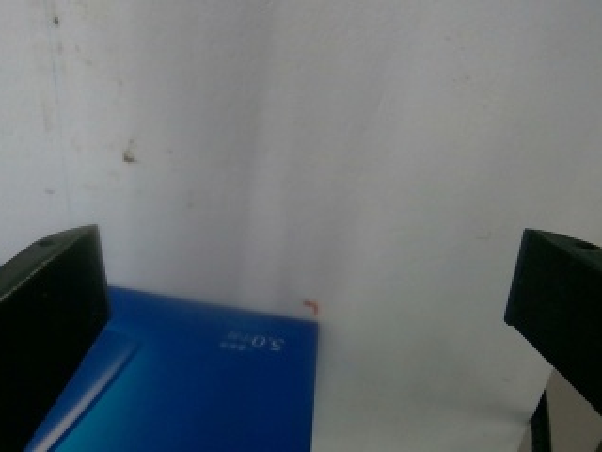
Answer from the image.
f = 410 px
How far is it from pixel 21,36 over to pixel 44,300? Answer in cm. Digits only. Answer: 20.1
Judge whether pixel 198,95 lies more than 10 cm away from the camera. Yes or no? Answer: yes
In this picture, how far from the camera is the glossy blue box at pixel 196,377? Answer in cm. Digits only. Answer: 19.5
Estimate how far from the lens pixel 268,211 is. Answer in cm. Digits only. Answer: 22.6
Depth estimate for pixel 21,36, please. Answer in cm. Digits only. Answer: 20.0
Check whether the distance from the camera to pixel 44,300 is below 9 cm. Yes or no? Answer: yes
